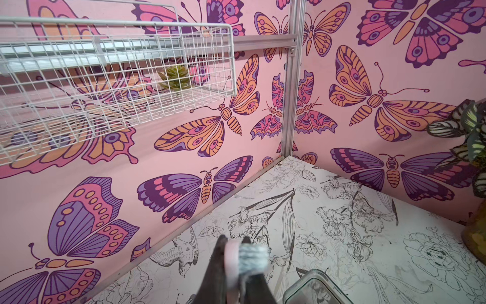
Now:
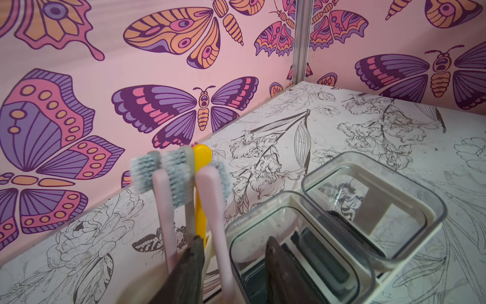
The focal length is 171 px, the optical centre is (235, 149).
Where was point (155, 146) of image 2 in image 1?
[164, 221]
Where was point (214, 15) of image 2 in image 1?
[221, 119]
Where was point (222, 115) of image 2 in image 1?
[221, 188]
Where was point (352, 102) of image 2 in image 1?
[328, 185]
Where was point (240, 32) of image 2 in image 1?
[240, 126]
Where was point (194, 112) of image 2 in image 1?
[198, 189]
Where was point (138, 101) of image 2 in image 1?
[156, 188]
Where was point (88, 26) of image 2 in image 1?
[131, 143]
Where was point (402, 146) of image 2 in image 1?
[365, 237]
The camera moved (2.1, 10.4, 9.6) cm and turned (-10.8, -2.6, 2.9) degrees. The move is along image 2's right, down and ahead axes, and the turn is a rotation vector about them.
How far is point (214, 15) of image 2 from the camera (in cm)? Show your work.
Match in image 1: (221, 119)
Lens distortion: small, but non-square pixels can throw off triangulation
Estimated depth ≈ 36.6 cm
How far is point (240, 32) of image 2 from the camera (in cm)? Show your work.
Match in image 1: (240, 126)
Lens distortion: small, but non-square pixels can throw off triangulation
Estimated depth ≈ 42.3 cm
